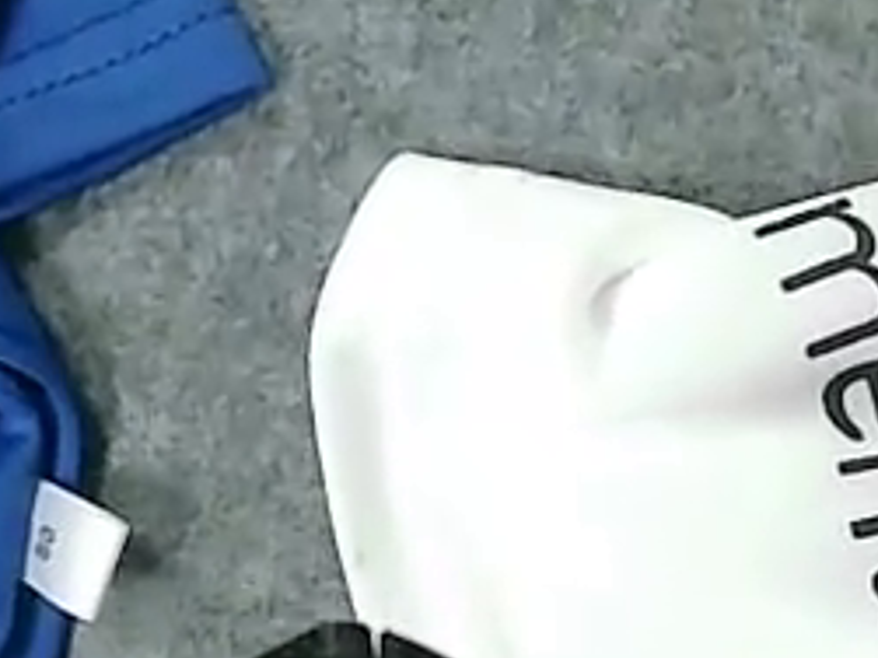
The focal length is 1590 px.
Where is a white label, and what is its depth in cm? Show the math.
Location: (71, 558)
Edges: (51, 599), (86, 503)
Apparent size = √((86 − 51)² + (599 − 503)²) = 102 px
Physical size ≈ 1.3 cm
Distance = focal length × physical size ÷ apparent size = 1590 × 1.3 ÷ 102 = 20.3 cm
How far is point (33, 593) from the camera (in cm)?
20.9
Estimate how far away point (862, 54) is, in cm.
20.4
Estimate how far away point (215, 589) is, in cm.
21.2
